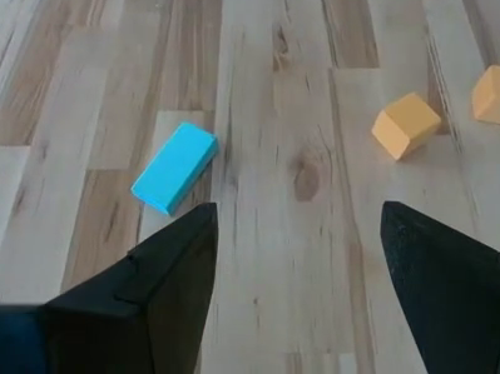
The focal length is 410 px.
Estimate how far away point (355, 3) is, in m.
0.365
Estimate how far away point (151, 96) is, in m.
0.311
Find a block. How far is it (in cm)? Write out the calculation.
Position in the image: (169, 175)
Endpoints: (149, 204), (202, 128)
Apparent size = √((202 − 149)² + (204 − 128)²) = 93 px
Real size ≈ 6.2 cm
Depth = focal length × real size ÷ apparent size = 410 × 6.2 ÷ 93 = 27.3 cm
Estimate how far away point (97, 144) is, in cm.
29.0
